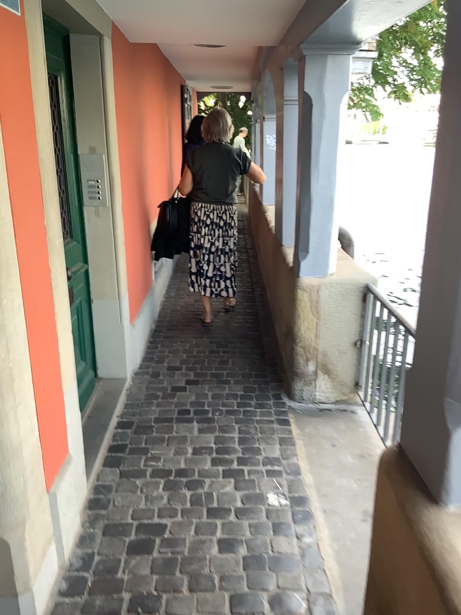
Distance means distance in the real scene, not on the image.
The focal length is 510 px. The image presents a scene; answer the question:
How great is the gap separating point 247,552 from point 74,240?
5.98 feet

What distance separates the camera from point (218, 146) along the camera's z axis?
3797 millimetres

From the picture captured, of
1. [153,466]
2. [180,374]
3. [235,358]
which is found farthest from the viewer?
[235,358]

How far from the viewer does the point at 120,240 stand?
3.03 metres

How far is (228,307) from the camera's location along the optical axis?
438cm

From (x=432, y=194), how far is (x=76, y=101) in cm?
216

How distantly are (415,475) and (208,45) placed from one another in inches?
120

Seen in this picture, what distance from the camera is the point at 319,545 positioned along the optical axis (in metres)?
1.95

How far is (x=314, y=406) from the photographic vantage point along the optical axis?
2.95 m

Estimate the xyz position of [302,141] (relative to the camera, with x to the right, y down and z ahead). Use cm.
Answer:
(37, -81, 261)

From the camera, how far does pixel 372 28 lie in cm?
203

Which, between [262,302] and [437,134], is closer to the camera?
[437,134]

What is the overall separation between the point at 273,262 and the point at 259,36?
5.50ft

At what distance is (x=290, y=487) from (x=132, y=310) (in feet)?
5.33

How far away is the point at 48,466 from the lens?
1716mm

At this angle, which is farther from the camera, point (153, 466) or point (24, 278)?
point (153, 466)

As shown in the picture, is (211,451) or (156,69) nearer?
(211,451)

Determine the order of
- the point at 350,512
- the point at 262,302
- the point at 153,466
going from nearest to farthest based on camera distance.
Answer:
the point at 350,512, the point at 153,466, the point at 262,302

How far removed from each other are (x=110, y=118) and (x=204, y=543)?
2.19 metres

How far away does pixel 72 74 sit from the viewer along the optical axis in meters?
2.52

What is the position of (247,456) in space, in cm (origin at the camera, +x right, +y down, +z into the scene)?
(9, 76, 249)

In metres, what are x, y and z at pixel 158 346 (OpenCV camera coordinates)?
(-0.51, 0.33, 3.70)

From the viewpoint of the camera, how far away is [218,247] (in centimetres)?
397
